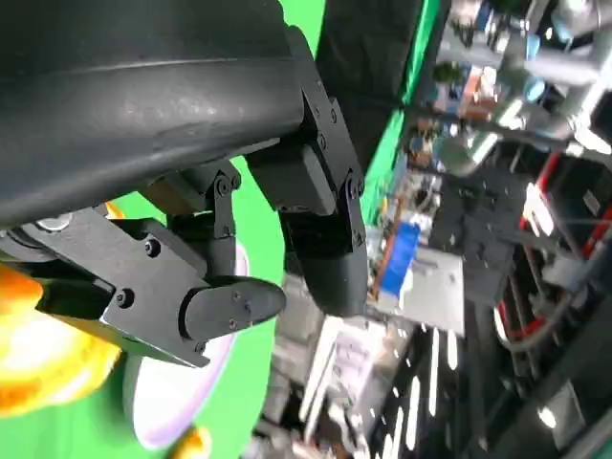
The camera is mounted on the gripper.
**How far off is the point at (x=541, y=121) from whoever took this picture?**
about 1.43 metres

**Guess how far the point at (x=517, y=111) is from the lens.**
about 1.43 metres

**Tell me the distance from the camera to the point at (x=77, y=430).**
about 0.26 metres

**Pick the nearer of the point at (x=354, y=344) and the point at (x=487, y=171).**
the point at (x=487, y=171)

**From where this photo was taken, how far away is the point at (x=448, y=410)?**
about 5.48 metres

